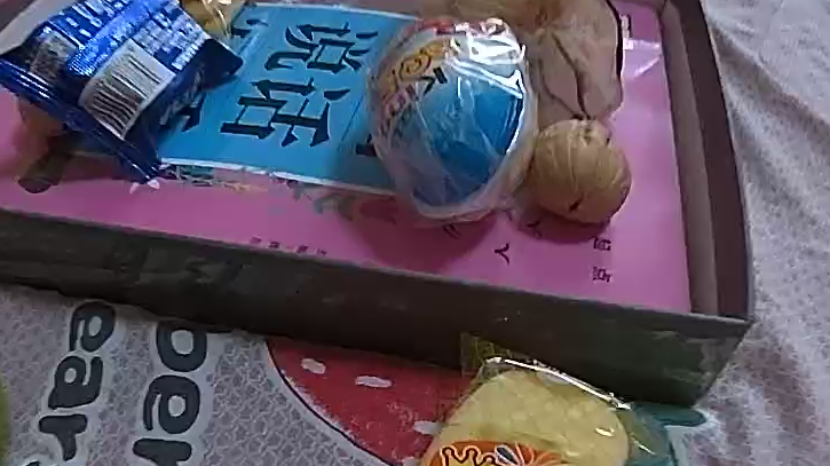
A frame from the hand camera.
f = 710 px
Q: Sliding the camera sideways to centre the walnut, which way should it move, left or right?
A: right
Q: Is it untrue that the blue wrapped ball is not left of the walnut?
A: yes
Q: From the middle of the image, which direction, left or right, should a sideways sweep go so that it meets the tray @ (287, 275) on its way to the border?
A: left
